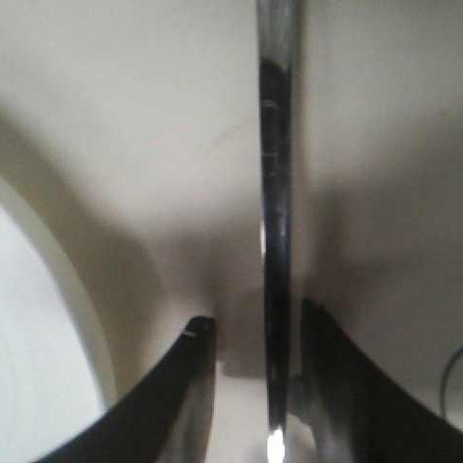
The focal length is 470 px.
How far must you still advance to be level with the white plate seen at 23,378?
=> 1.6 cm
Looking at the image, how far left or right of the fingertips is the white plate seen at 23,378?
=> Left 7.0 cm
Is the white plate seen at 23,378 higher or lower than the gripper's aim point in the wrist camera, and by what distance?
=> Down 2.1 cm
